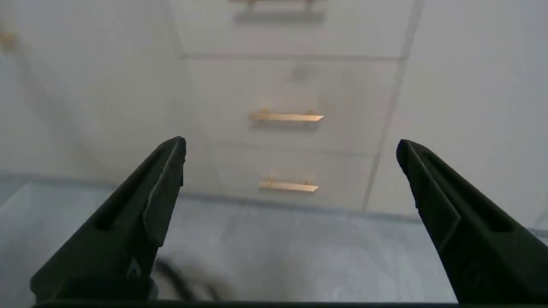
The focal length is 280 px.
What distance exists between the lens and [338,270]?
749 millimetres

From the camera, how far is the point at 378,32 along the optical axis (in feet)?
1.49

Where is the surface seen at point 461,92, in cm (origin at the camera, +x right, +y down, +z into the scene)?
(33.9, -11.0, 50.3)

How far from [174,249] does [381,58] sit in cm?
74.2

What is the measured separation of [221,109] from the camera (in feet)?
2.05

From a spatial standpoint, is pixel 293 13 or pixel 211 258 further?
pixel 211 258

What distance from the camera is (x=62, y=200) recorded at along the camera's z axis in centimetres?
100.3

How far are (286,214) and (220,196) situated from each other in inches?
8.52

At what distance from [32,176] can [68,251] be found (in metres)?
1.33

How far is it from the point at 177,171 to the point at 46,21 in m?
0.64

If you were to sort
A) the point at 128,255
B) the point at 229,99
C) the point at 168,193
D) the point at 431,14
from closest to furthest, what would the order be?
the point at 128,255 < the point at 168,193 < the point at 431,14 < the point at 229,99

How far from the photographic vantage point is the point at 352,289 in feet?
2.34

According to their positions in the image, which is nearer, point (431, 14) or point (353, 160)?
point (431, 14)

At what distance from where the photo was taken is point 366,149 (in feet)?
2.10

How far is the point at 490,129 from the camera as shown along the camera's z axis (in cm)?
54.9

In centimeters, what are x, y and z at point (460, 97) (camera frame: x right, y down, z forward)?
(34.1, -10.3, 51.1)

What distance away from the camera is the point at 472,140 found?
1.884 feet

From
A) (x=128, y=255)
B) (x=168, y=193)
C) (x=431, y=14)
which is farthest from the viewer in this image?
(x=431, y=14)

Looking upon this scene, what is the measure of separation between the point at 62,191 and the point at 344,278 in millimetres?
1024

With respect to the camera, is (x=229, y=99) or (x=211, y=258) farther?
(x=211, y=258)

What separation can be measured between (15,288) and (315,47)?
104.3 centimetres

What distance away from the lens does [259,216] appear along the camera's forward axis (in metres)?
0.88

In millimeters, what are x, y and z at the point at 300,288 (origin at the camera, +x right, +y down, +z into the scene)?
(72, 347, 724)
